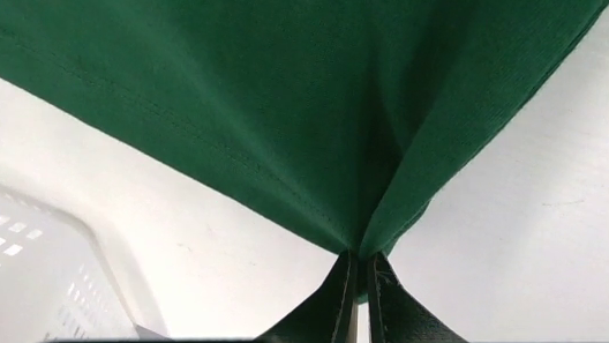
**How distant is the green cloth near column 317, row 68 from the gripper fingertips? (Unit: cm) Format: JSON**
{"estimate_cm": 6.2}

